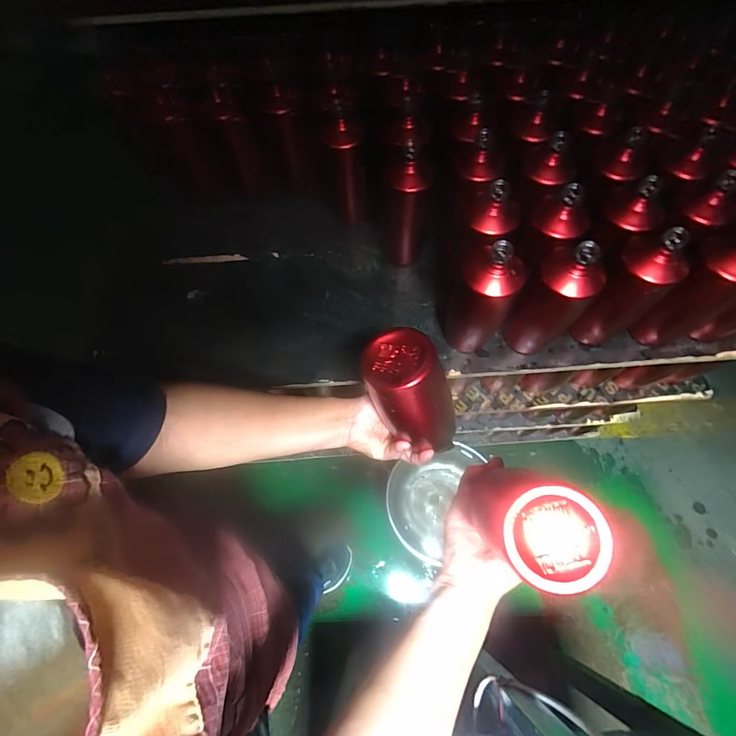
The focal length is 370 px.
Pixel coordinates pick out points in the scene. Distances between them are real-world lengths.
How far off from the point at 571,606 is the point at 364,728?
1.074 meters

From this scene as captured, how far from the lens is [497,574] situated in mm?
368

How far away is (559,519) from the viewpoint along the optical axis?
25.8cm

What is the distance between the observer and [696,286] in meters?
0.479

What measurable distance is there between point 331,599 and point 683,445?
125.8 cm

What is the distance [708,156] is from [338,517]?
1.189 metres

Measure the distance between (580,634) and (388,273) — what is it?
113.4 cm

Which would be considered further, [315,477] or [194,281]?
[315,477]

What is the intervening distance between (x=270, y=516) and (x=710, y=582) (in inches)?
53.15

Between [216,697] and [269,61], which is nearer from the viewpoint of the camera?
[216,697]

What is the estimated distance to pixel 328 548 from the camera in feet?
3.745

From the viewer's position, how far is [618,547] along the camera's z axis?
1.129 m

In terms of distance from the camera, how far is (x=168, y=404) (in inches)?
13.85

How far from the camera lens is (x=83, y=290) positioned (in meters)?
0.653

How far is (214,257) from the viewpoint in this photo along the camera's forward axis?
69.4cm

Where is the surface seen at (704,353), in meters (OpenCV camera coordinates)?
(0.533, -0.023, 0.587)

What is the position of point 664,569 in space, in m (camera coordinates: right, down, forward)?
(0.894, 0.608, 1.120)

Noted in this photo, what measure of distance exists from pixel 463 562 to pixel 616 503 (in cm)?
114.7

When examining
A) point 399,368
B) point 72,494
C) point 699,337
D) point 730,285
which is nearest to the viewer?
point 72,494

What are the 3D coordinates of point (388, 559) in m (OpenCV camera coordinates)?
(0.063, 0.582, 1.129)

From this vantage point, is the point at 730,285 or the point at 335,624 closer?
the point at 730,285

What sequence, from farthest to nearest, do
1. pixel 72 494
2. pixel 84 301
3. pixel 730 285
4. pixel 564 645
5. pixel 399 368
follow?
pixel 564 645
pixel 84 301
pixel 730 285
pixel 399 368
pixel 72 494

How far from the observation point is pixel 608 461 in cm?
124.9
